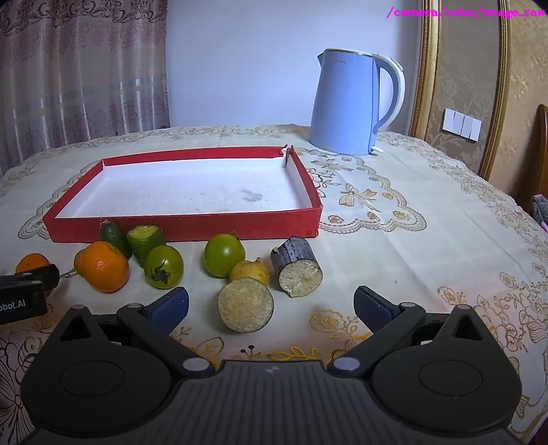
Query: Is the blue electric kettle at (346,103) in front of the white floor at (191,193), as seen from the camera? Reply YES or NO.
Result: NO
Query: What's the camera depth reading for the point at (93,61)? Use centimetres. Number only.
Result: 70.8
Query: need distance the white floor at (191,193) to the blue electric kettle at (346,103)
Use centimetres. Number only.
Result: 36.3
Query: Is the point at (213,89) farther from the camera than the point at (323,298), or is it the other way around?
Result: point at (213,89)
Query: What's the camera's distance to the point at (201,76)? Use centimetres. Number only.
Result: 110.9
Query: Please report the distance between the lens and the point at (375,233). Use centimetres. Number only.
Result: 27.7
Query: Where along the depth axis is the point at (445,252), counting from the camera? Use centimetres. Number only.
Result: 25.3
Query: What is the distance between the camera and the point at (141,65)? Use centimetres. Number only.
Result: 100.3
